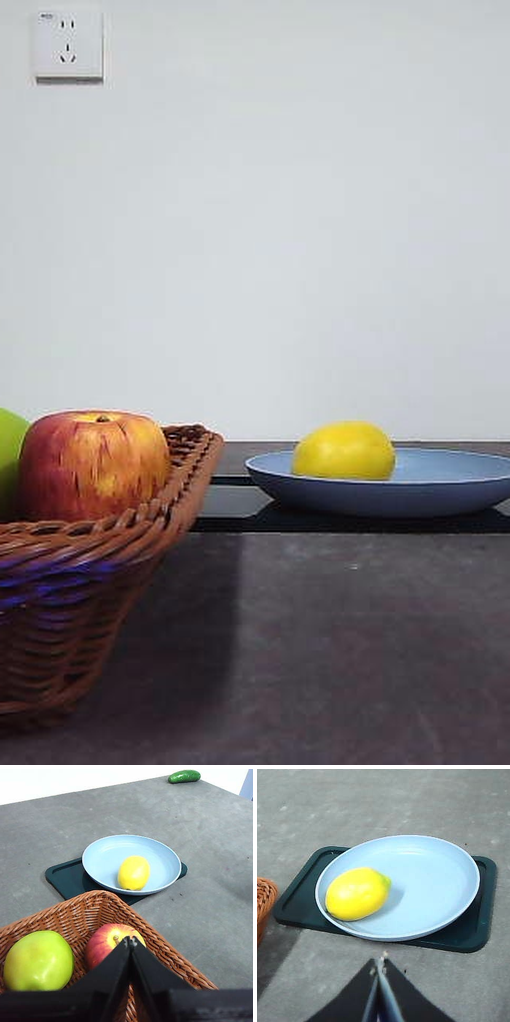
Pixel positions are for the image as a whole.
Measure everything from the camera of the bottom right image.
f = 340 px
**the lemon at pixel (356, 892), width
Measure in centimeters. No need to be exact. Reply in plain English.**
From the image, the width of the lemon at pixel (356, 892) is estimated at 7 cm.

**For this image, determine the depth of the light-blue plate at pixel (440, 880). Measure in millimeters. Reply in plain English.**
The light-blue plate at pixel (440, 880) has a depth from the camera of 427 mm.

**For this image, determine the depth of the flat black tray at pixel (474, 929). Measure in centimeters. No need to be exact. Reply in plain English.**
The distance between the lens and the flat black tray at pixel (474, 929) is 37 cm.

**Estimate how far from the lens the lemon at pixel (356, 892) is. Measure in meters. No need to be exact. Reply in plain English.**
From where the picture was taken, the lemon at pixel (356, 892) is about 0.37 m away.

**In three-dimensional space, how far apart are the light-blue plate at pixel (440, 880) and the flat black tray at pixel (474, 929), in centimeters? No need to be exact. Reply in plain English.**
The straight-line distance between the light-blue plate at pixel (440, 880) and the flat black tray at pixel (474, 929) is 9 cm.

